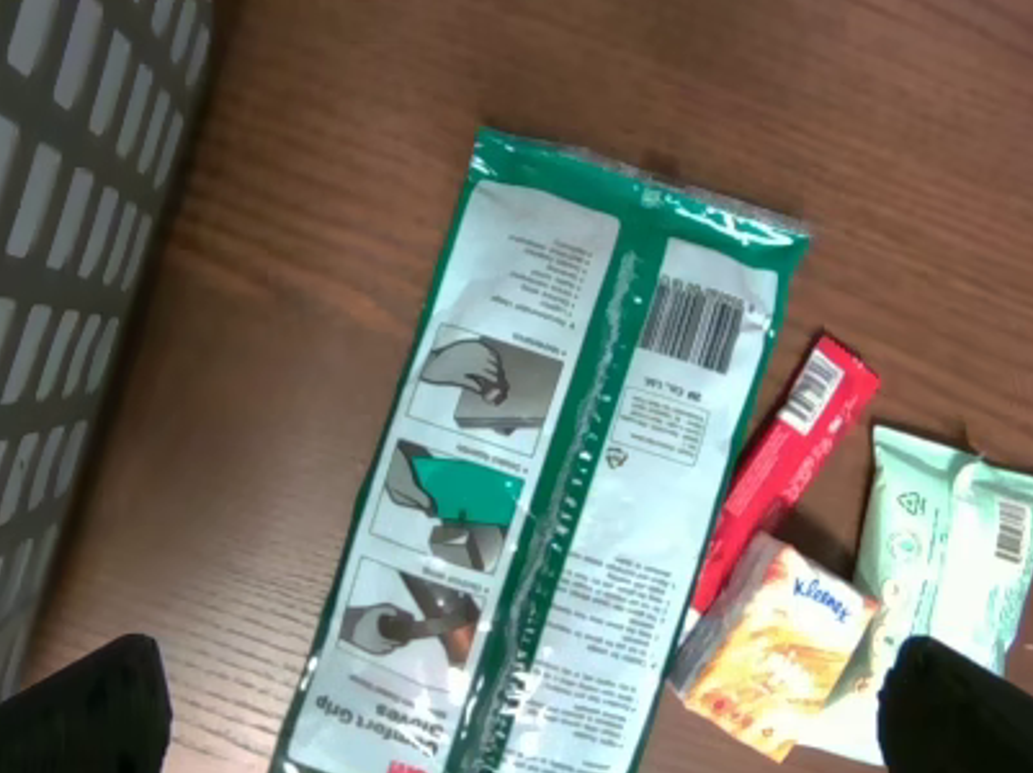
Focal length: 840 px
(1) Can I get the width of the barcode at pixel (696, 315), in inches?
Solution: 1.4 inches
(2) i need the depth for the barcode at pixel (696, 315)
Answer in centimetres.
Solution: 32.8 centimetres
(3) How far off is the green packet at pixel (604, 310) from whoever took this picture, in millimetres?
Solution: 326 millimetres
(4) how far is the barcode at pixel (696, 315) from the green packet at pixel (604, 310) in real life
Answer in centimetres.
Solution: 3.7 centimetres
